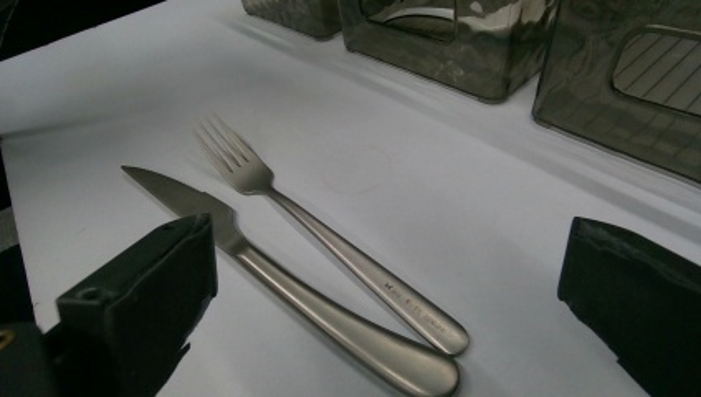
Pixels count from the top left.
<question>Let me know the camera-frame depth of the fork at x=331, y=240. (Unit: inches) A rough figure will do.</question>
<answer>Approximately 7 in.</answer>
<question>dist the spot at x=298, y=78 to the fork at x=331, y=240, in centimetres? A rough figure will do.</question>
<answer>Looks like 16 cm.</answer>
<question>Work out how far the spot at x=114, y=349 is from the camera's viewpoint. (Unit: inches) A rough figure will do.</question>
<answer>2 in or so.</answer>
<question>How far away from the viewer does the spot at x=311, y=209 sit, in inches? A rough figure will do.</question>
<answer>Roughly 7 in from the viewpoint.</answer>
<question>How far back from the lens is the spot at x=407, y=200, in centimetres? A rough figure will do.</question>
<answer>Around 18 cm.</answer>
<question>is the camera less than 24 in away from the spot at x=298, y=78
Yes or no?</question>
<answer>yes</answer>
